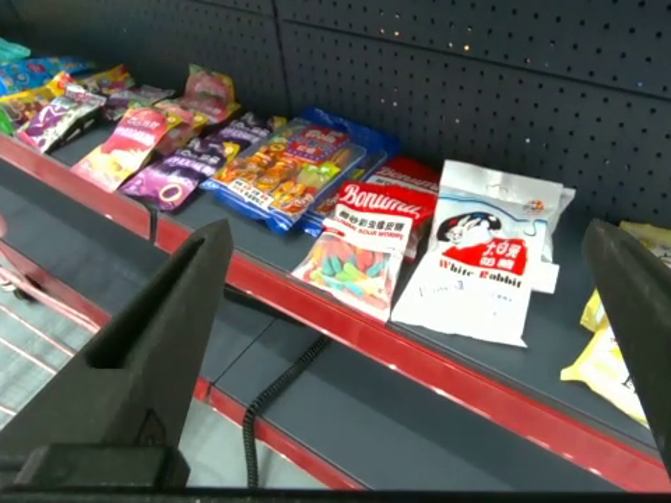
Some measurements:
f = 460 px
i need the depth for the spot at (231, 474)
Use cm. Return JSON.
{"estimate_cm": 88.8}
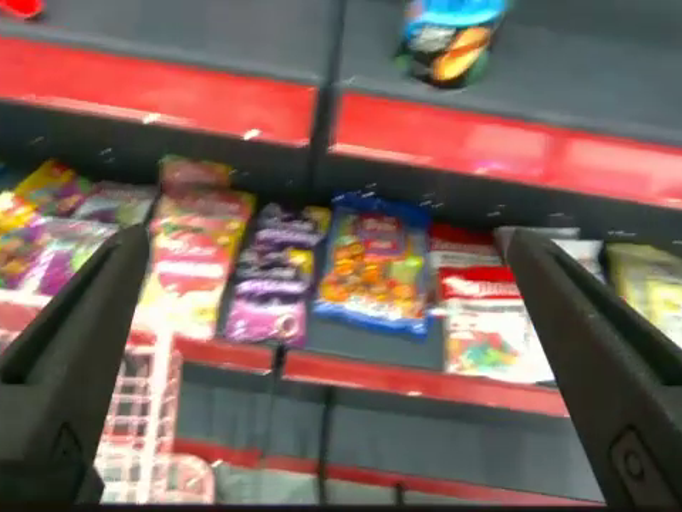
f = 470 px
i need the depth for the spot at (539, 379)
Use cm. Return JSON.
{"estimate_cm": 68.5}
